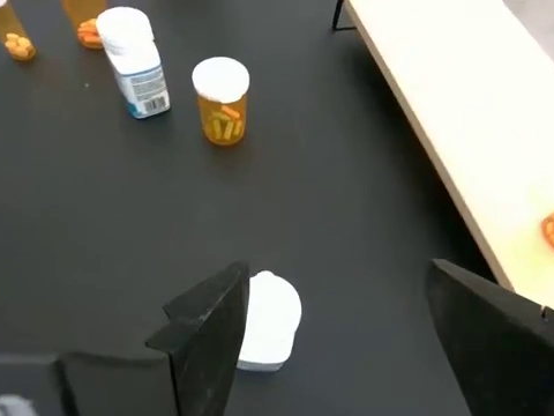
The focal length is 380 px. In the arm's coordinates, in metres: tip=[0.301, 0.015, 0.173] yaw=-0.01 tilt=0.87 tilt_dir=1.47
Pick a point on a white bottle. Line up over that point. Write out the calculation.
White bottle: pixel (268, 321)
Spot straight below the gripper: (288, 358)
Error right in the image ≈ -0.017 m
Error up in the image ≈ 0.008 m
Image right, in the arm's axes = (cos(yaw), sin(yaw)) = (cos(-0.01), sin(-0.01)) = (1.000, -0.010)
Image up, in the arm's axes = (-sin(yaw), cos(yaw)) = (0.010, 1.000)
Move = error right × image right + error up × image up = -0.017 × (1.000, -0.010) + 0.008 × (0.010, 1.000) = (-0.017, 0.008) m
New position = tip + move = (0.301, 0.015) + (-0.017, 0.008) = (0.284, 0.023) m
Distance to move = √((-0.017)² + 0.008²) = 0.019 m
Already lined up (within 0.02 m)? 0.019 < 0.02, so yes
